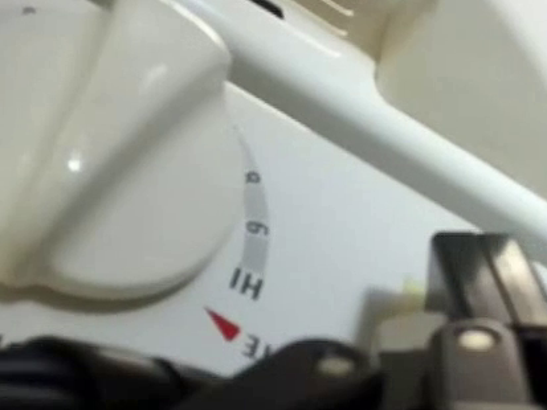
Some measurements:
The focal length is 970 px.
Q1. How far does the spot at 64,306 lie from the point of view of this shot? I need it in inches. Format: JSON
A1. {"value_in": 6.0}

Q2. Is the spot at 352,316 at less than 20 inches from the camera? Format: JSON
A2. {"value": true}

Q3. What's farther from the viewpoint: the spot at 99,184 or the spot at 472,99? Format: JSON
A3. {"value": "spot at 472,99"}

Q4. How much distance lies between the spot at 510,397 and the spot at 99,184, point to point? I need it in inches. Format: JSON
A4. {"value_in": 2.9}

